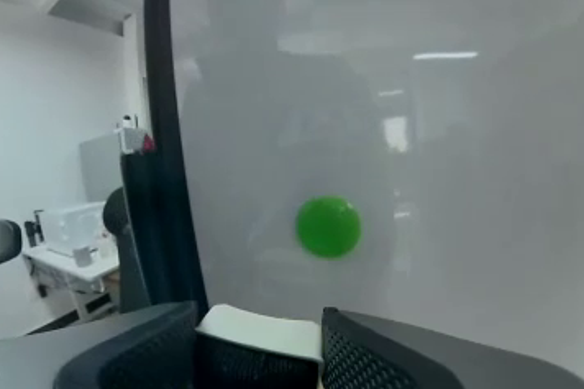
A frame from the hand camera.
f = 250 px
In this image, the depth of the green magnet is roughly 4.5in.
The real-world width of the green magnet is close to 1.2in.
